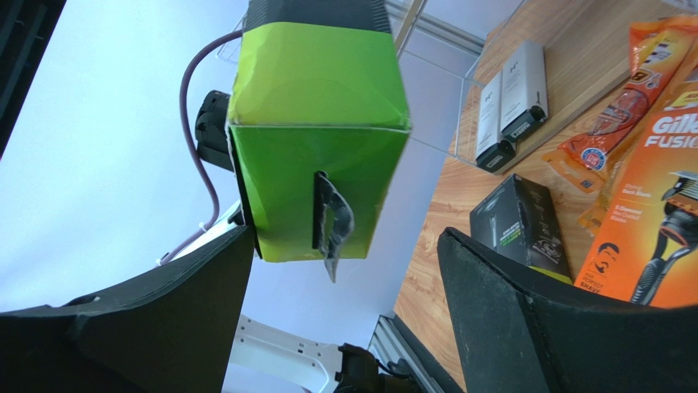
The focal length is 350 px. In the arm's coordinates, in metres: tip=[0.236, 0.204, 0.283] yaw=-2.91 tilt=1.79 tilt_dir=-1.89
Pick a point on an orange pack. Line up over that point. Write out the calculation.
Orange pack: pixel (585, 157)
Spot straight below the gripper: (354, 239)
Gap right in the image ~ 0.089 m
Gap up in the image ~ 0.234 m
Image right, in the arm's axes = (cos(yaw), sin(yaw)) = (cos(-2.91), sin(-2.91)) = (-0.973, -0.230)
Image up, in the arm's axes = (-sin(yaw), cos(yaw)) = (0.230, -0.973)
Move = gap right * image right + gap up * image up = 0.089 * (-0.973, -0.230) + 0.234 * (0.230, -0.973) = (-0.033, -0.248) m
Goal = tip + move = (0.236, 0.204) + (-0.033, -0.248) = (0.203, -0.044) m
Distance to move = sqrt((-0.033)**2 + (-0.248)**2) = 0.250 m
Lined up before moving (within 0.02 m)? 0.250 >= 0.02, so no
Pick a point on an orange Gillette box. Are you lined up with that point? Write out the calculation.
Orange Gillette box: pixel (641, 263)
Spot straight below the gripper: (354, 239)
Gap right in the image ~ 0.025 m
Gap up in the image ~ 0.095 m (measured parallel to the ground, though from here the point appears below the landing spot)
Image right, in the arm's axes = (cos(yaw), sin(yaw)) = (cos(-2.91), sin(-2.91)) = (-0.973, -0.230)
Image up, in the arm's axes = (-sin(yaw), cos(yaw)) = (0.230, -0.973)
Move = gap right * image right + gap up * image up = 0.025 * (-0.973, -0.230) + 0.095 * (0.230, -0.973) = (-0.002, -0.098) m
Goal = tip + move = (0.236, 0.204) + (-0.002, -0.098) = (0.234, 0.106) m
Distance to move = sqrt((-0.002)**2 + (-0.098)**2) = 0.098 m
Lined up (within 0.02 m)? 0.098 >= 0.02, so no
